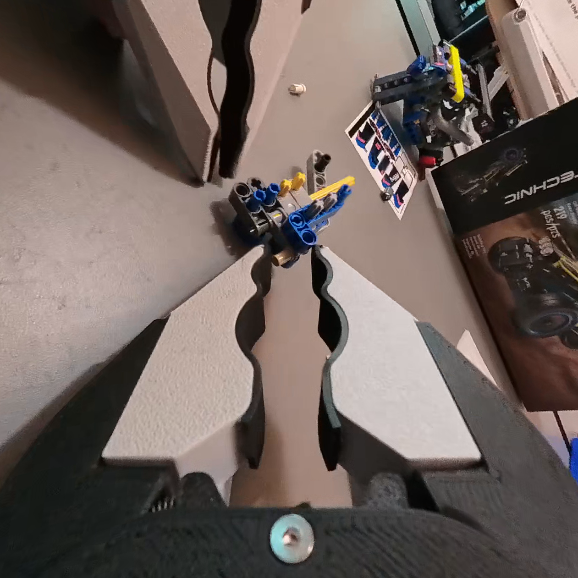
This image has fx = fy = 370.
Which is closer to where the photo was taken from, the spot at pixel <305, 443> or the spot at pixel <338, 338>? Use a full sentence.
Comparing the spot at pixel <305, 443> and the spot at pixel <338, 338>, the smaller distance from the camera belongs to the spot at pixel <338, 338>.
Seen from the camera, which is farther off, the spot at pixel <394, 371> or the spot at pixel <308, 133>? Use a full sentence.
Of the spot at pixel <394, 371> and the spot at pixel <308, 133>, the one sitting further away is the spot at pixel <308, 133>.
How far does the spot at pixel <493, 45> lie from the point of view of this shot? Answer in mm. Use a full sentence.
From where the picture was taken, the spot at pixel <493, 45> is about 804 mm away.
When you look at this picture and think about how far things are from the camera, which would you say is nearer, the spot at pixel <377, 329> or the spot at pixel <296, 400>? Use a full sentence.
In the depth comparison of the spot at pixel <377, 329> and the spot at pixel <296, 400>, the closer one is the spot at pixel <377, 329>.
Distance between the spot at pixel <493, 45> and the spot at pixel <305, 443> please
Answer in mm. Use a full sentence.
The estimated distance from the spot at pixel <305, 443> to the spot at pixel <493, 45> is 994 mm.
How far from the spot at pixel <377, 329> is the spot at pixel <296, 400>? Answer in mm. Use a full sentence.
The spot at pixel <296, 400> and the spot at pixel <377, 329> are 80 mm apart.
